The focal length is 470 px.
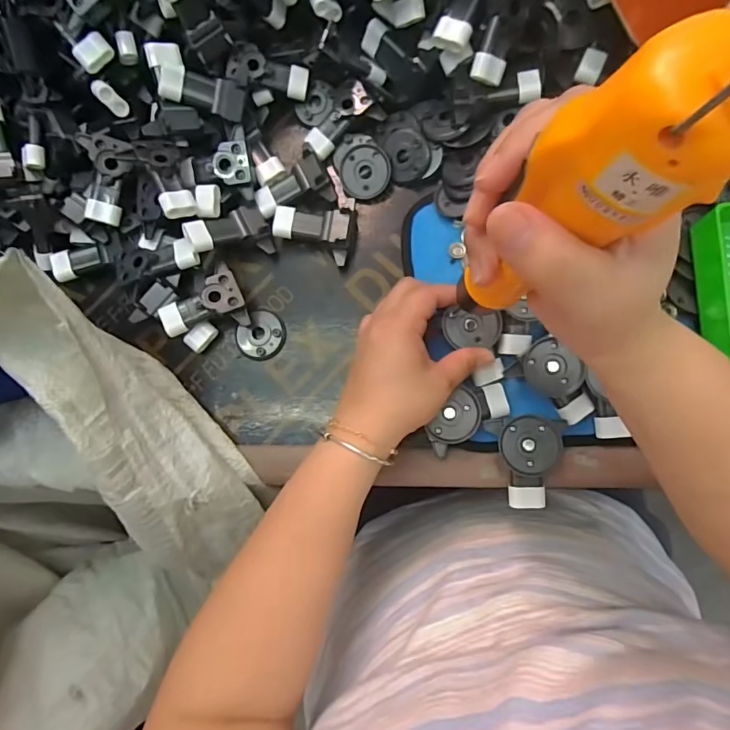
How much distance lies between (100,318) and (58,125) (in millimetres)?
154

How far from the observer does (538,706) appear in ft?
0.746

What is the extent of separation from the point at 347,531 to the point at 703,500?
20.1cm

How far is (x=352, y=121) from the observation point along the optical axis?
1.297ft

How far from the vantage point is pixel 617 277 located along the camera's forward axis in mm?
159

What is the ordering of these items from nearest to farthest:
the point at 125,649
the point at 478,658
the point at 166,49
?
1. the point at 478,658
2. the point at 166,49
3. the point at 125,649

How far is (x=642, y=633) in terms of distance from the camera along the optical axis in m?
0.283

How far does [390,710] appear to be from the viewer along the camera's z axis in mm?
260

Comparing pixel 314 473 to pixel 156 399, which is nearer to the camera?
pixel 314 473

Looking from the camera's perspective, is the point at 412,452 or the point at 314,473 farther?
the point at 412,452

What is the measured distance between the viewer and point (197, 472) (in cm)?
34.7

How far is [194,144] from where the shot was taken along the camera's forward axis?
401mm

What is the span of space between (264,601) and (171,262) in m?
0.264

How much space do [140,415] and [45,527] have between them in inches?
13.82

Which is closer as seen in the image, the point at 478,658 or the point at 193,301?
the point at 478,658

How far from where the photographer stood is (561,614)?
0.289 metres

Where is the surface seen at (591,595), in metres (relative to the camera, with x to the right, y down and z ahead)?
(0.147, 0.150, 0.304)

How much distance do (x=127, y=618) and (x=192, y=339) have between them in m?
0.405

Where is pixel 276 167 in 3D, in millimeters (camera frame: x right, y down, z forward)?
(-75, -168, 397)

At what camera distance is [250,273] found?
1.327ft

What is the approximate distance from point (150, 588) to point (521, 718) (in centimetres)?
50.9

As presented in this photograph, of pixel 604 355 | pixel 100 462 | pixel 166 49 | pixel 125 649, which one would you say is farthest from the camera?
pixel 125 649

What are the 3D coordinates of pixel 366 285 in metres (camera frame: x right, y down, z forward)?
(0.001, -0.066, 0.391)
